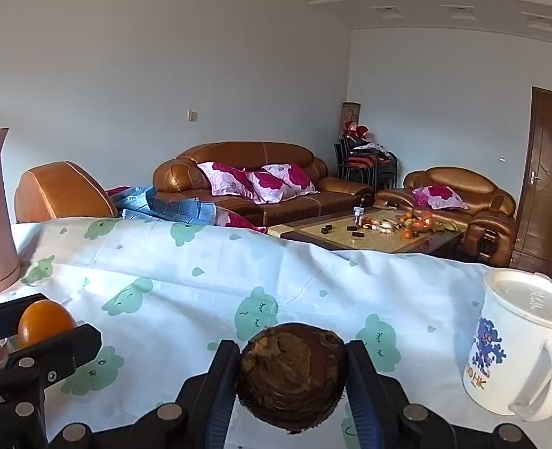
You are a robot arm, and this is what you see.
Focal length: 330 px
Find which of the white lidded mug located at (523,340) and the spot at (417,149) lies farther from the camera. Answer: That would be the spot at (417,149).
